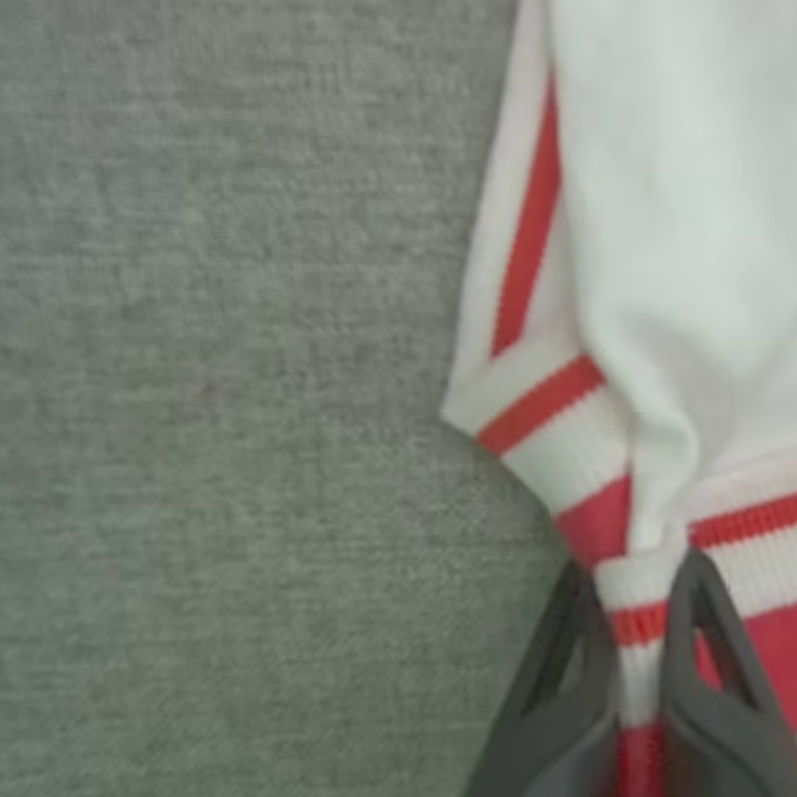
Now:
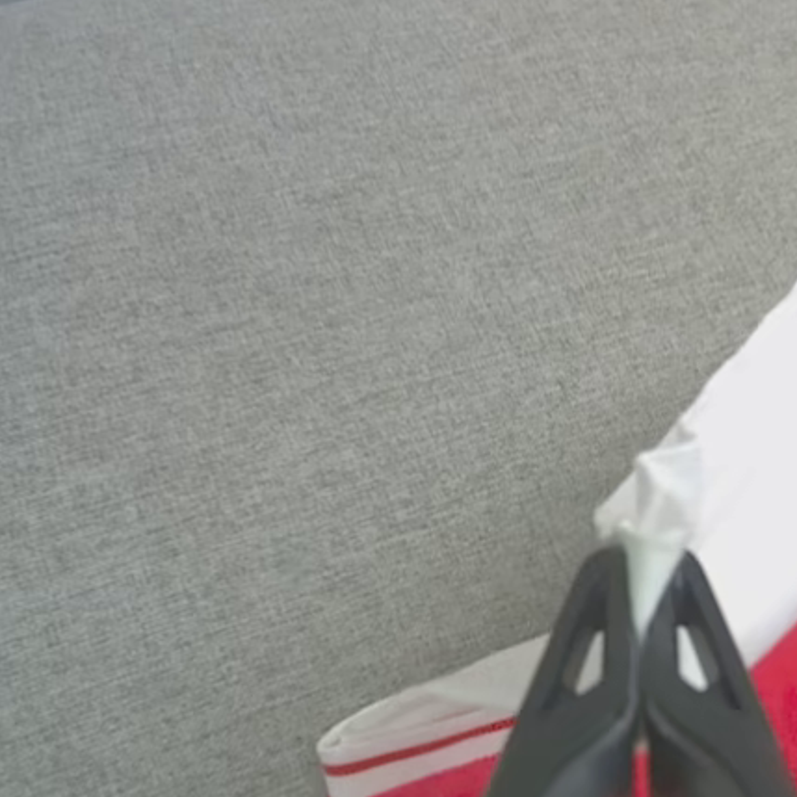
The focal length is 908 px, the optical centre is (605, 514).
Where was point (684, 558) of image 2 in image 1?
moved
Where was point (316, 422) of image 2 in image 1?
out of view
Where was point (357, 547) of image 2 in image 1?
out of view
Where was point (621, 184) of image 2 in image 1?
out of view
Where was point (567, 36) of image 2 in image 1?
out of view
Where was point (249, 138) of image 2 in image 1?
out of view
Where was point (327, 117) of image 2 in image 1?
out of view
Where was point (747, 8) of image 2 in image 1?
out of view
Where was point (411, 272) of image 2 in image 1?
out of view
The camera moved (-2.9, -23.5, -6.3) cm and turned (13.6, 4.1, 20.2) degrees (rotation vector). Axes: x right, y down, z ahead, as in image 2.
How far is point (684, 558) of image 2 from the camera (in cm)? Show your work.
Same point in image 1: it moved, so can't triangulate
Estimated depth ≈ 9.9 cm
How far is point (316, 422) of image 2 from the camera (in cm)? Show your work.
Same point in image 1: out of view, so can't triangulate
Estimated depth ≈ 21.1 cm
